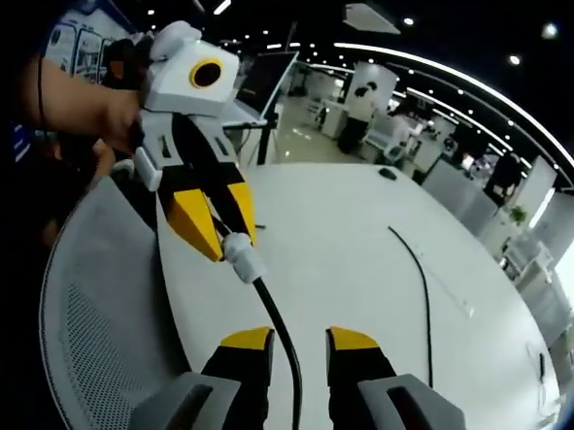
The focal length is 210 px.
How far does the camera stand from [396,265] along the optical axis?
43.6 centimetres

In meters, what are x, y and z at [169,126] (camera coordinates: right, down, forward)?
(-0.091, -0.070, 0.130)

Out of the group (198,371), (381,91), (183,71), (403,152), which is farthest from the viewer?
(381,91)

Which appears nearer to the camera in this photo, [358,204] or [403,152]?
[358,204]

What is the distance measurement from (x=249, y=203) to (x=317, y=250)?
298mm

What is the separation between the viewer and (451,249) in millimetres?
559

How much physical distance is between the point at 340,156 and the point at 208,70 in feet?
11.37

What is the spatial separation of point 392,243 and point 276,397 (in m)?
0.47

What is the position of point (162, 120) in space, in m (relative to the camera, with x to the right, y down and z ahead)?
(-0.097, -0.075, 0.127)

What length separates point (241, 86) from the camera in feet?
2.30

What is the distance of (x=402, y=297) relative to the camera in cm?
36.1

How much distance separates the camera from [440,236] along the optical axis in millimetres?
607

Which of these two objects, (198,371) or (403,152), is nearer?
(198,371)

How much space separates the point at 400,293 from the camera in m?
0.37

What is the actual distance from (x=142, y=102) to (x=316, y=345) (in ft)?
1.17

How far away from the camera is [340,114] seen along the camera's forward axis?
360.6 cm

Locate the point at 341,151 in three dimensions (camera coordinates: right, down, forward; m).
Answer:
(0.983, -1.164, 3.548)

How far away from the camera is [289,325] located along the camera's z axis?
0.28 metres

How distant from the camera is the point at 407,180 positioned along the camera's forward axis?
0.99 m

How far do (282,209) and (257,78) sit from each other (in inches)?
18.94

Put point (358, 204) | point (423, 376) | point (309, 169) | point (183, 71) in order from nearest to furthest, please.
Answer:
point (183, 71)
point (423, 376)
point (358, 204)
point (309, 169)

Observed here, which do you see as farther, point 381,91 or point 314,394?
point 381,91

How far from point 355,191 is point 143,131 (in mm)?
666
